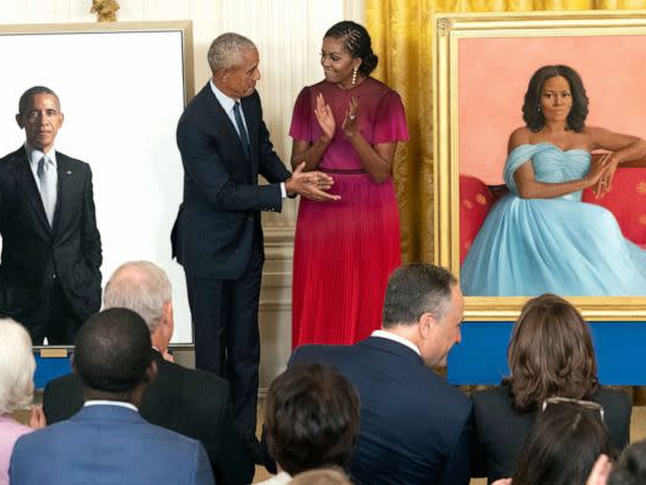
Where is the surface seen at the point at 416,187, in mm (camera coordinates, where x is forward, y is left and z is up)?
(13830, -517, 305)

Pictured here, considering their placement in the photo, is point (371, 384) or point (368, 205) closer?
point (371, 384)

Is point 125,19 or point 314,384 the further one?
point 125,19

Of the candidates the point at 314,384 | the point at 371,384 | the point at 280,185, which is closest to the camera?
the point at 314,384

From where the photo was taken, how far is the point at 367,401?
6.85 m

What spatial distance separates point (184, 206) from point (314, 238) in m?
0.67

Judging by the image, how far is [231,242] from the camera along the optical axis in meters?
12.1

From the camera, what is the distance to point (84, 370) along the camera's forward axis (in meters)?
5.70

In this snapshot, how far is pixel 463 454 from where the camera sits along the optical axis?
685 cm

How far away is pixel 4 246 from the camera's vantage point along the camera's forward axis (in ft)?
41.7

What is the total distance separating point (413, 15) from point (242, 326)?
229cm

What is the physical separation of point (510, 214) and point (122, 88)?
2070mm

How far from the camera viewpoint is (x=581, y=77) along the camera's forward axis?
12.0m

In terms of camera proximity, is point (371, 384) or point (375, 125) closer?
point (371, 384)

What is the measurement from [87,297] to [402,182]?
6.52ft

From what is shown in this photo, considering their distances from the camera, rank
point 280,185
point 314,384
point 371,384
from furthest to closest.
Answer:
point 280,185 > point 371,384 > point 314,384

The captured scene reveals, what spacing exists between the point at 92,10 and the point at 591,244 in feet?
10.5

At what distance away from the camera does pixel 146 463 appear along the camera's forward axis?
548 centimetres

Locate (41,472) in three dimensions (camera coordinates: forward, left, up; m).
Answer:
(5.49, 0.62, -0.50)

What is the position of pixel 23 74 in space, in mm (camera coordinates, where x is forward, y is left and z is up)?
(12580, 1501, 844)

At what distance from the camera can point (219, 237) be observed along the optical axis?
39.6ft

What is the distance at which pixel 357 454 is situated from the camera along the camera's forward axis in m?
6.78

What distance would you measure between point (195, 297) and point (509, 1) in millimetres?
2617
